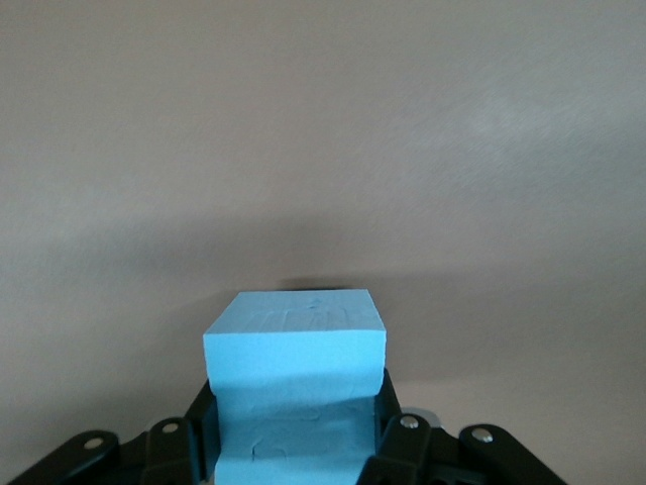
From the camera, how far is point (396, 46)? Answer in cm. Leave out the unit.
19.7

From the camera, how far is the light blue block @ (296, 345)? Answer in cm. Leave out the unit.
12.8

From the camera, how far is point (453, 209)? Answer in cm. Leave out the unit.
20.5

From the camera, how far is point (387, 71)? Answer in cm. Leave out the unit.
19.9

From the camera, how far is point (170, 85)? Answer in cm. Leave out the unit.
20.3

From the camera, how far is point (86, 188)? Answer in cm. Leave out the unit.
21.0

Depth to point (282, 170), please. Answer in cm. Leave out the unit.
20.5

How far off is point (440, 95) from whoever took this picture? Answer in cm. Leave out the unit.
19.9

